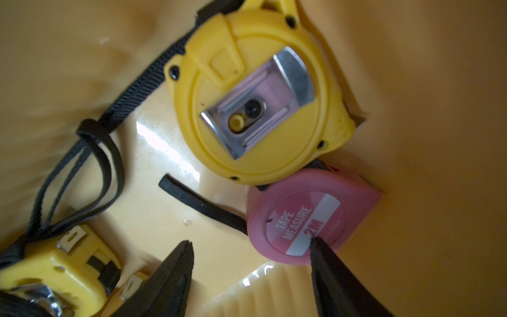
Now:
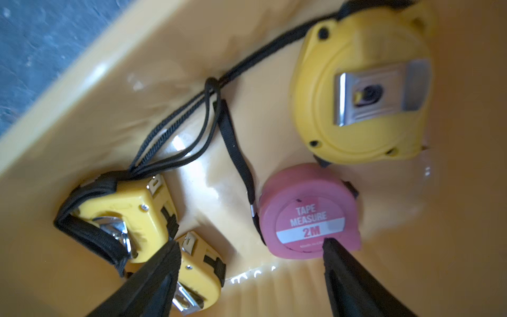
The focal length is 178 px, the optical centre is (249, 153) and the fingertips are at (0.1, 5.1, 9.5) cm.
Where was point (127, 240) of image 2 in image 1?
[56, 303]
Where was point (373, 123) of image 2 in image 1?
[278, 132]
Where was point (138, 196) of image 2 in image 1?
[50, 258]
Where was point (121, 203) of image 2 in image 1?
[34, 268]
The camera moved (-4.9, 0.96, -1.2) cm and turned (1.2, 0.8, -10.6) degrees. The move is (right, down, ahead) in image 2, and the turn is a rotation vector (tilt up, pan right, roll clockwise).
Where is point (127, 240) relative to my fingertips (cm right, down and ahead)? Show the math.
Match in image 1: (56, 303)
Lens distortion: small
Without the rotation = (56, 303) rotated by (-1.2, -0.8, 10.6) degrees = (22, 272)
Parallax in x = 22 - 127 = -105 px
Pixels from centre = 22 - 249 = -227 px
Depth = (focal length * move right - pixels from centre * move ahead) / parallax = (178 * (-4.9) - (-227) * (-1.2)) / (-105) = (-872.2 - 272.4) / (-105) = -1144.6 / (-105) = 10.9 cm
Right of the camera ≈ -7.5 cm
Down from the camera ≈ 5.0 cm
From the fingertips = (right, down, depth) - fingertips = (-7.5, 5.0, 10.9) - (0.1, 5.1, 9.5) = (-7.6, -0.1, 1.4) cm
Between the fingers? no
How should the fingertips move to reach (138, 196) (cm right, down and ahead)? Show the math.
Match in image 1: (50, 258)
Lens distortion: small
Without the rotation = (50, 258) rotated by (-1.2, -0.8, 10.6) degrees = (25, 225)
Parallax in x = 25 - 138 = -113 px
Pixels from centre = 25 - 249 = -224 px
Depth = (focal length * move right - pixels from centre * move ahead) / parallax = (178 * (-4.9) - (-224) * (-1.2)) / (-113) = (-872.2 - 268.8) / (-113) = -1141 / (-113) = 10.1 cm
Right of the camera = (x - centre x) * depth / focal length = (138 - 249) * 10.1 / 178 = -6.3 cm
Down from the camera = (y - centre y) * depth / focal length = (196 - 153) * 10.1 / 178 = 2.4 cm
From the fingertips = (right, down, depth) - fingertips = (-6.3, 2.4, 10.1) - (0.1, 5.1, 9.5) = (-6.4, -2.7, 0.6) cm
Between the fingers? no
